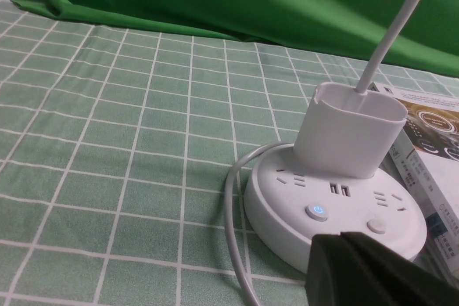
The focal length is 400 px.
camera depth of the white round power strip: 11.3 in
